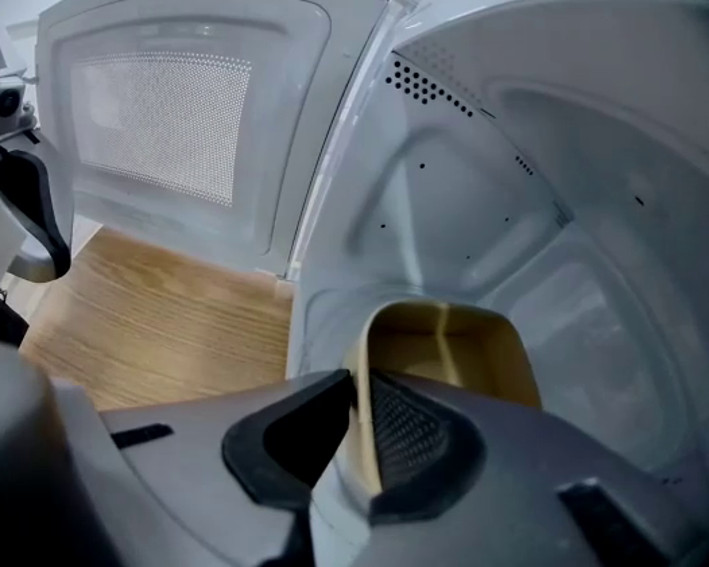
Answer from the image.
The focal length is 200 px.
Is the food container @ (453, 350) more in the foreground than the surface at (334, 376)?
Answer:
no
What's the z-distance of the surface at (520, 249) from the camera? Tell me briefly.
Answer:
It's about 19.7 centimeters away.
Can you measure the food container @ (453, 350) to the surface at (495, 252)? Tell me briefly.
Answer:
My estimate is 14.0 centimeters.
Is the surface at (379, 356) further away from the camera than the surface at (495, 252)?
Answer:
no
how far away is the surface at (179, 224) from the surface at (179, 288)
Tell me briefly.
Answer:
~6.3 centimeters
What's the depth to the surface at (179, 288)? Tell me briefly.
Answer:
The surface at (179, 288) sits about 16.6 centimeters away.
